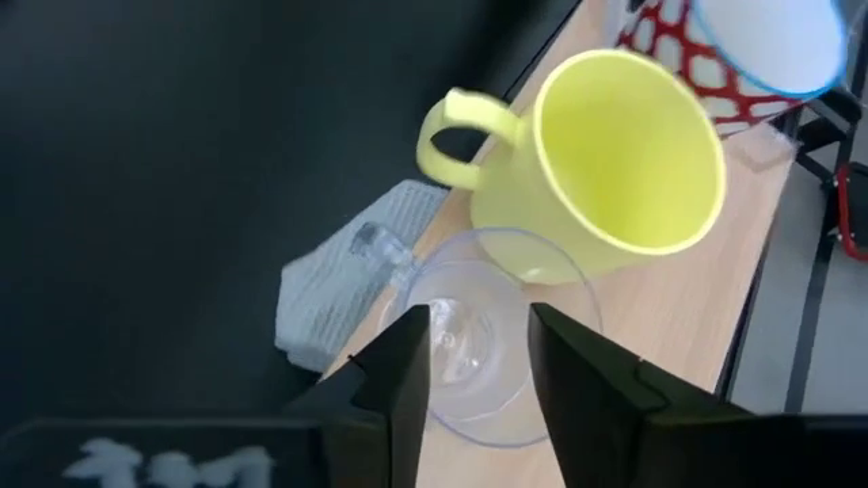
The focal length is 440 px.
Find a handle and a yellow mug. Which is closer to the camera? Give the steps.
Handle: pixel (465, 109), depth ≈ 16.5 cm
Yellow mug: pixel (604, 178), depth ≈ 22.1 cm
Depths: 16.5 < 22.1
Closer to the camera: handle
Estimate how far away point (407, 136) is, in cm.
39.9
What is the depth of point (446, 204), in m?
0.24
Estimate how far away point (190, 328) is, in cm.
31.4
